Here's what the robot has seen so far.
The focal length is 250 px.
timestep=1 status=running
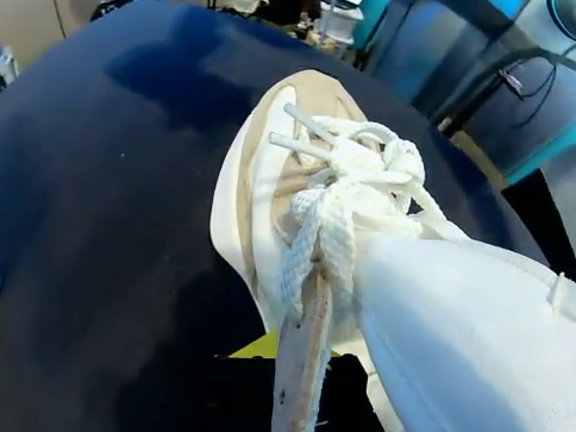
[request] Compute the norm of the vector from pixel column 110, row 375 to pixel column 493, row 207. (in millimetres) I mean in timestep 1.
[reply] 592 millimeters.
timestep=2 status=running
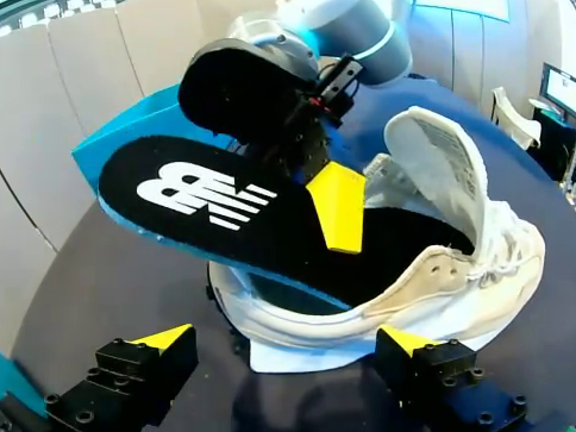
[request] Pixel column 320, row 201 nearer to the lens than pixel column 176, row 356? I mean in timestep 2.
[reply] Nope.
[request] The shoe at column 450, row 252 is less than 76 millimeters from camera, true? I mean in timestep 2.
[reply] Nope.
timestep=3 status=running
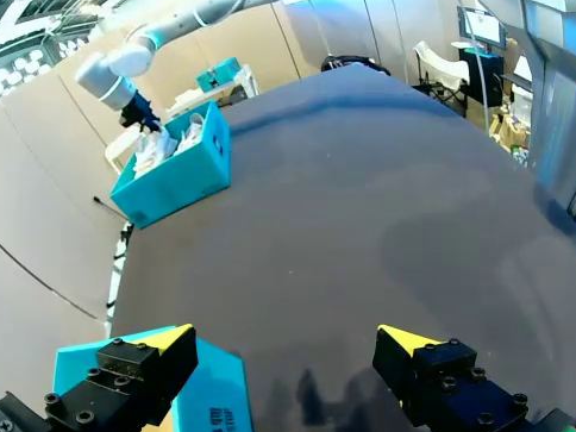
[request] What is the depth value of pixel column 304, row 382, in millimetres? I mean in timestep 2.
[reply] 159 millimeters.
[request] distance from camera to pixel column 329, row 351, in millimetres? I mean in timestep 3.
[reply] 284 millimeters.
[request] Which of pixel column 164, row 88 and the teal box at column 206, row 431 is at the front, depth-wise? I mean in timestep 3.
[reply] The teal box at column 206, row 431.
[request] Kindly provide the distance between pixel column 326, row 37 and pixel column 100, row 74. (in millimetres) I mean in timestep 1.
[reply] 1644 millimeters.
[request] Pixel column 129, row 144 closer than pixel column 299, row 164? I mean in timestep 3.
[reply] Nope.
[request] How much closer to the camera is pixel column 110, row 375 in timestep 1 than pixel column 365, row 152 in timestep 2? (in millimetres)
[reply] 232 millimeters.
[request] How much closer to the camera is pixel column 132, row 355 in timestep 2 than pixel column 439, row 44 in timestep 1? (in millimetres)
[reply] 376 millimeters.
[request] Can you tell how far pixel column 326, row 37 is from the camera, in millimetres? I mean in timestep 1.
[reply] 1454 millimeters.
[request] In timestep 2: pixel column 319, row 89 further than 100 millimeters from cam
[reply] Yep.
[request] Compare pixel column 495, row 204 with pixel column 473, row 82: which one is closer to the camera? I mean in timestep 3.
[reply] Pixel column 495, row 204.
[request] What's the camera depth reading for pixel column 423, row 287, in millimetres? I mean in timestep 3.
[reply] 298 millimeters.
